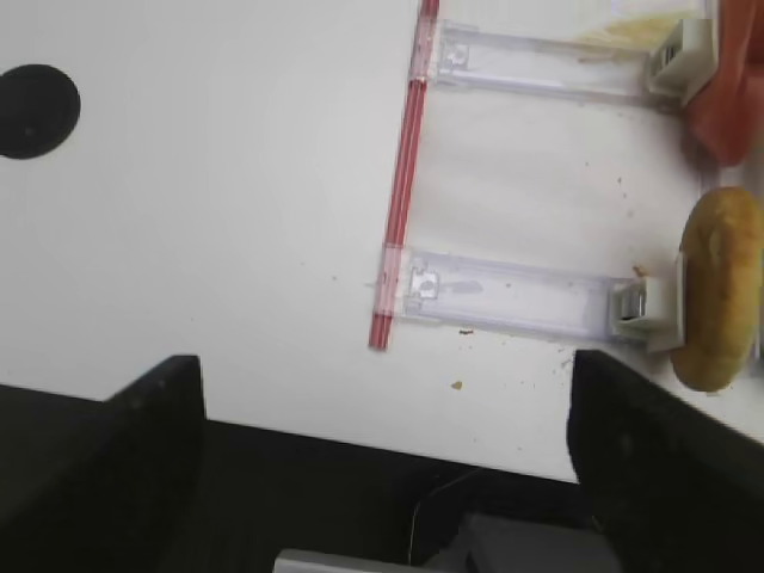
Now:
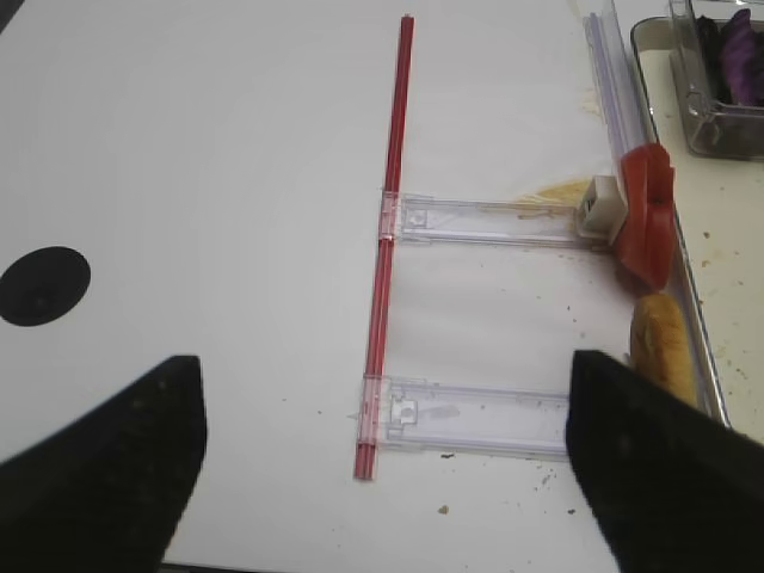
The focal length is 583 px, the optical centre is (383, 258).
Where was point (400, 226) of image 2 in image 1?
[436, 64]
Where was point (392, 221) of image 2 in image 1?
[426, 57]
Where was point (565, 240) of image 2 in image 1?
[628, 94]
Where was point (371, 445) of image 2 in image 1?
[388, 317]
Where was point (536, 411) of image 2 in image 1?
[565, 293]
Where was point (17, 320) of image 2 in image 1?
[7, 153]
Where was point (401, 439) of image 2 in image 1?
[419, 314]
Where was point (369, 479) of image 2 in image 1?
[383, 349]
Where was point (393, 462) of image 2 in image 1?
[409, 335]
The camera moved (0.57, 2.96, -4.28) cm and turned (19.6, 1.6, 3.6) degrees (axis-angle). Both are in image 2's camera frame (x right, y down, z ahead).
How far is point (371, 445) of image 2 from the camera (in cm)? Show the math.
In image 1: (388, 317)
Lens distortion: small
Corrected for the turn = (388, 317) rotated by (-19.6, -1.6, -3.6) degrees = (382, 534)
Parallax in y = 534 - 445 = 89 px
Pixels from centre = 534 - 258 = 276 px
Depth = (focal length * move down - pixels from centre * move ahead) / parallax = (583 * 2.96 - 276 * (-4.28)) / 89 = (1725.68 - (-1181.28)) / 89 = 2906.96 / 89 = 32.7 cm
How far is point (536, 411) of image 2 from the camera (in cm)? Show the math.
In image 1: (565, 293)
Lens distortion: small
Corrected for the turn = (565, 293) rotated by (-19.6, -1.6, -3.6) degrees = (570, 492)
Parallax in y = 492 - 411 = 81 px
Pixels from centre = 492 - 258 = 234 px
Depth = (focal length * move down - pixels from centre * move ahead) / parallax = (583 * 2.96 - 234 * (-4.28)) / 81 = (1725.68 - (-1001.52)) / 81 = 2727.2 / 81 = 33.7 cm
